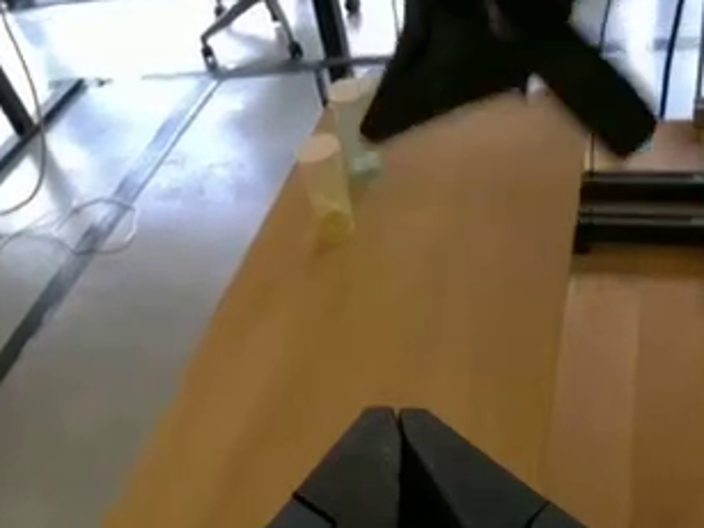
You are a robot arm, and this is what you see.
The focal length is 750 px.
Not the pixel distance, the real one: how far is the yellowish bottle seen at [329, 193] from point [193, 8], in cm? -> 366.6 cm
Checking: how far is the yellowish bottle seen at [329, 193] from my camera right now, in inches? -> 18.7 in
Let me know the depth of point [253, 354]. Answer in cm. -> 40.9 cm
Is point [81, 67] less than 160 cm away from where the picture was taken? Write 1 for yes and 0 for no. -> 0
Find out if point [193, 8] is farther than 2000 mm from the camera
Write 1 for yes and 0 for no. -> 1
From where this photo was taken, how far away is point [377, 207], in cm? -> 48.9 cm
